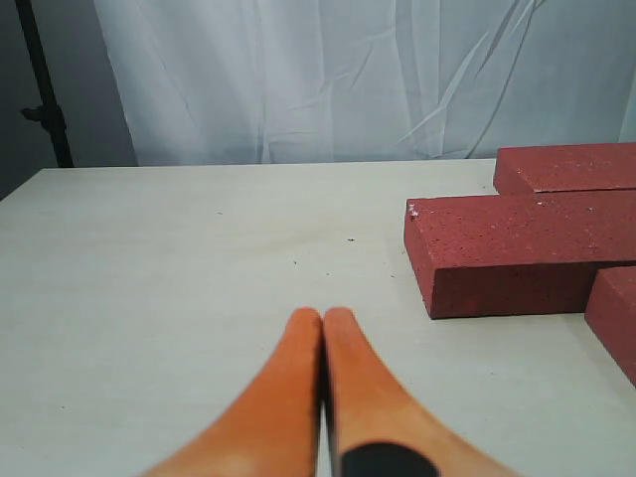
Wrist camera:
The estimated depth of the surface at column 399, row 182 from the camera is 640 mm.
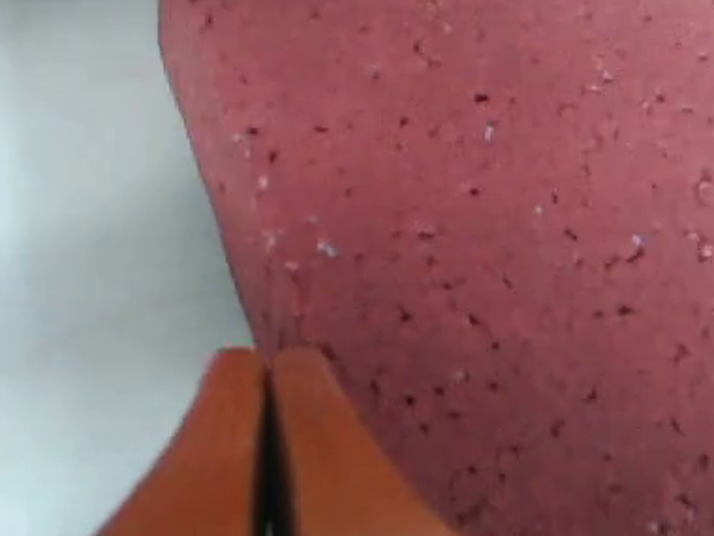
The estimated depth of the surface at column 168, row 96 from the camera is 179 mm.
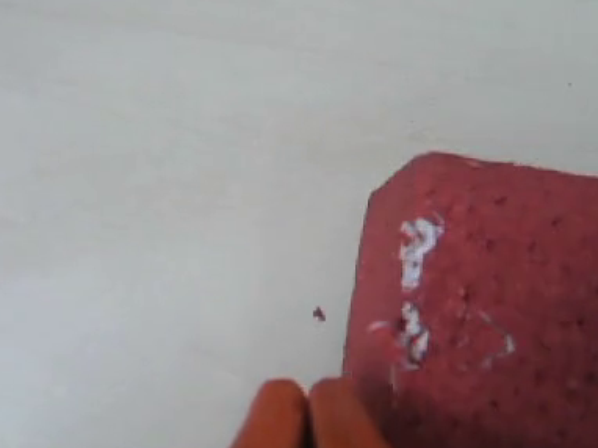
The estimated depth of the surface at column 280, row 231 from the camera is 176 mm.
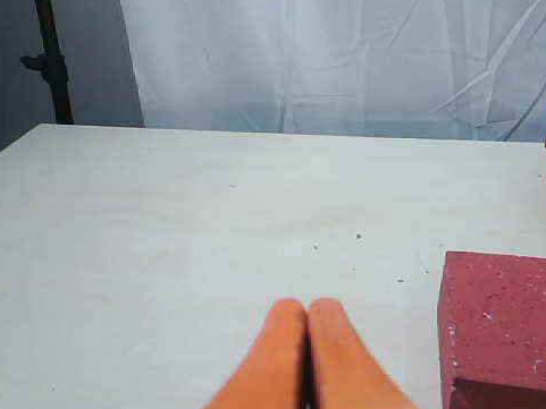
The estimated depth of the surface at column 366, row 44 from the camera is 682 mm.
